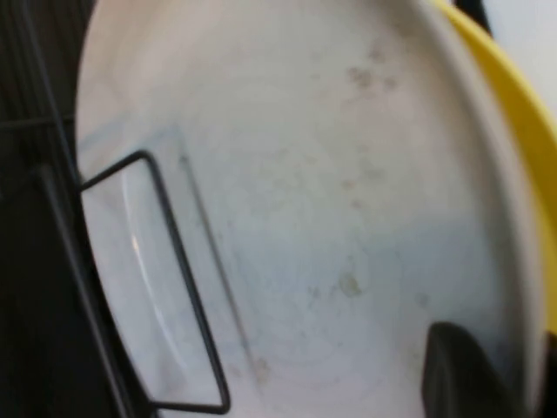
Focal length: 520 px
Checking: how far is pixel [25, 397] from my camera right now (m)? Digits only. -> 0.215
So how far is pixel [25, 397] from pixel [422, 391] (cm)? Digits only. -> 16.9
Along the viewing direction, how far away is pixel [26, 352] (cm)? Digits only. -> 21.9
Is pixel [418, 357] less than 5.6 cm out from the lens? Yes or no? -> No.
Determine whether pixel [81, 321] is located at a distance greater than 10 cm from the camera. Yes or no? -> Yes.
